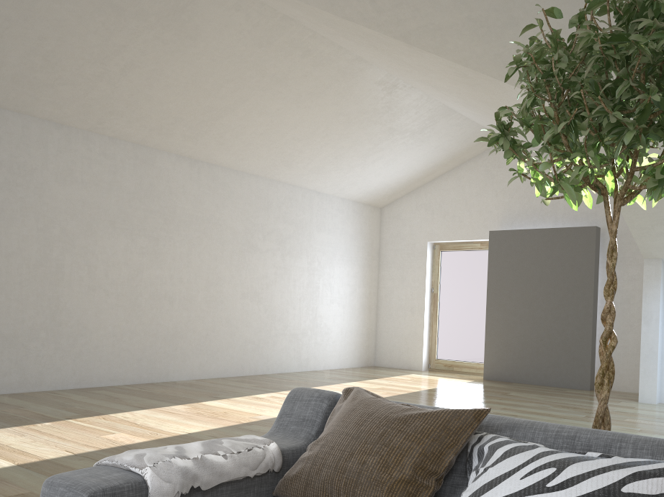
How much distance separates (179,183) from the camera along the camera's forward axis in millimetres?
8115

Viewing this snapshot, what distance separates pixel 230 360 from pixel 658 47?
759 cm

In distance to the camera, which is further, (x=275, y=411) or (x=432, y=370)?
(x=432, y=370)

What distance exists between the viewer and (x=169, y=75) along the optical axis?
22.0ft

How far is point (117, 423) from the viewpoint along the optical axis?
16.5ft

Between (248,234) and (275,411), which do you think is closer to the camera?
(275,411)

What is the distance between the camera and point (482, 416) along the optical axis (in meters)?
1.59

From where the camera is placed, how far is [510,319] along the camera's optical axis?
9123 mm

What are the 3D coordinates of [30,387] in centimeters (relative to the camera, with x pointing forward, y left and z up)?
(664, 303, -141)

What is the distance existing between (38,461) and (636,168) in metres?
3.59

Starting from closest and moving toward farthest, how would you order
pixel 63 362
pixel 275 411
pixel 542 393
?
pixel 275 411 → pixel 63 362 → pixel 542 393

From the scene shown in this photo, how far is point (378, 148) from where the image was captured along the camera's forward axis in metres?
9.16

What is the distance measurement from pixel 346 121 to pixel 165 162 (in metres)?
2.27

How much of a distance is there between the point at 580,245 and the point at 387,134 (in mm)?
3060

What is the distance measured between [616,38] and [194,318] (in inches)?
281

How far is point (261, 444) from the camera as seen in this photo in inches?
72.2

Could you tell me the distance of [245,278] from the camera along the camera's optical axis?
8.86 meters

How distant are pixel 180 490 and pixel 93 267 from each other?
6.11 metres

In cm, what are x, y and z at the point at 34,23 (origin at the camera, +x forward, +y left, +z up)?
(570, 244, 184)

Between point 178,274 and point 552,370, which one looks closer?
point 178,274

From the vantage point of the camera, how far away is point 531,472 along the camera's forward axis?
1.34 m

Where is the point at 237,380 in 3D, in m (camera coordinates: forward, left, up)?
(8.16, 1.21, -1.69)

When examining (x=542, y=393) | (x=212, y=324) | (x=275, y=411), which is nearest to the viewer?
(x=275, y=411)
